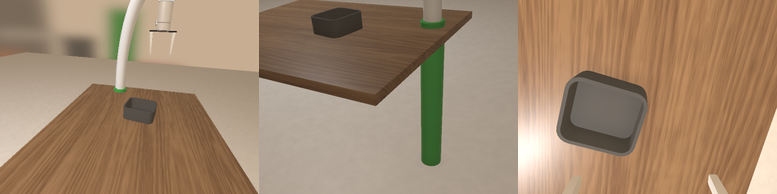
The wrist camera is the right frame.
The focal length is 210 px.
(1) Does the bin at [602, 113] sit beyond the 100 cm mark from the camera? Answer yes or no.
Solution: no
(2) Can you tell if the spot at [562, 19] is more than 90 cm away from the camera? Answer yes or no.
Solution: no
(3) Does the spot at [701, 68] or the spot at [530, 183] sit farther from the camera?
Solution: the spot at [530, 183]
